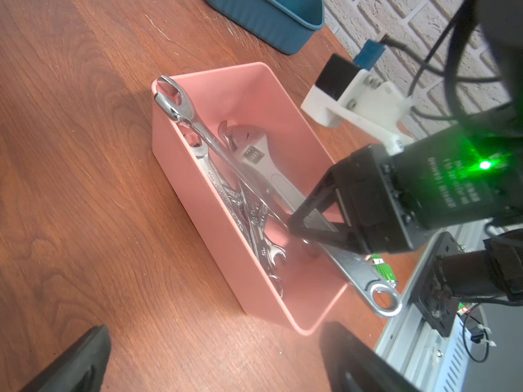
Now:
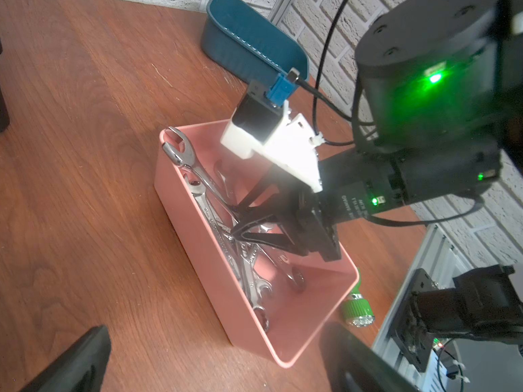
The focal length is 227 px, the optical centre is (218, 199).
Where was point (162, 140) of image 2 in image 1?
[154, 91]
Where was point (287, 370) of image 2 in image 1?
[305, 338]
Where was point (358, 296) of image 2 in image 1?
[379, 261]
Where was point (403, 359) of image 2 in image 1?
[426, 324]
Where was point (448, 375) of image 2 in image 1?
[472, 339]
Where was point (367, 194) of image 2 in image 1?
moved
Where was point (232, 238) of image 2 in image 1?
[240, 204]
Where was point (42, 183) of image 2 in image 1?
[33, 150]
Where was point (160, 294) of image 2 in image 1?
[167, 263]
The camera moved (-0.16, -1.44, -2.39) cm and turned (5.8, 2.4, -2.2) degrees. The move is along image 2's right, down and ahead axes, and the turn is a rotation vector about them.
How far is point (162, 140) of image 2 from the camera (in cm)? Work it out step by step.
Match in image 1: (154, 91)
Lens distortion: small, but non-square pixels can throw off triangulation
Depth ≈ 22.4 cm
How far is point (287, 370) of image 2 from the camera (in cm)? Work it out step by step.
Match in image 1: (305, 338)
Lens distortion: small, but non-square pixels can throw off triangulation
Depth ≈ 26.4 cm
